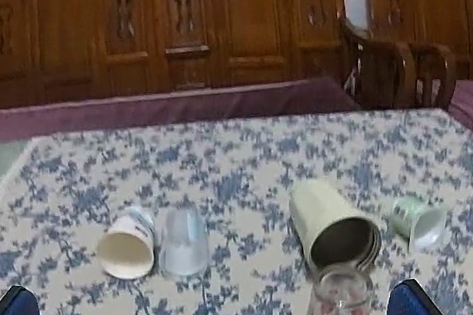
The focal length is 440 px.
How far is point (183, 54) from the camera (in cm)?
155.1
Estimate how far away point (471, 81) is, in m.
1.52
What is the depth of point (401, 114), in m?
0.96
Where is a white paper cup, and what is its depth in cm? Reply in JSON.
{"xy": [127, 250], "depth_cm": 51.7}
